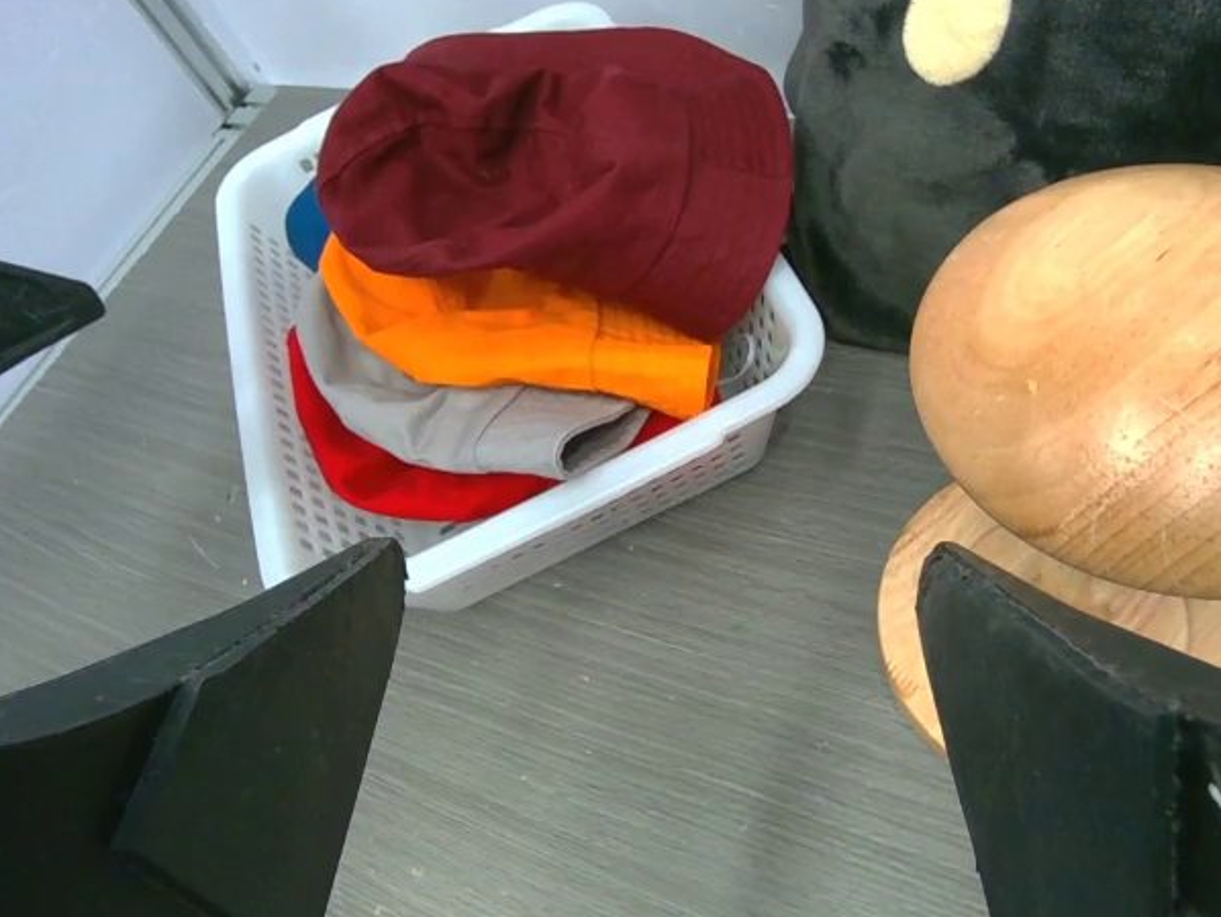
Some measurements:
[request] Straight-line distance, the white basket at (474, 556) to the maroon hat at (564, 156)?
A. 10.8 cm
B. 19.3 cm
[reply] B
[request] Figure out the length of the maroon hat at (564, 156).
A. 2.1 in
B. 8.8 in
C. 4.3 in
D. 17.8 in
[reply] B
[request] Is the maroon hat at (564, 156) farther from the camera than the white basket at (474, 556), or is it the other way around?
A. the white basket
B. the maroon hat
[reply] B
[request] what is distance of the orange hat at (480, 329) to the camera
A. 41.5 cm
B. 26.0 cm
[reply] A
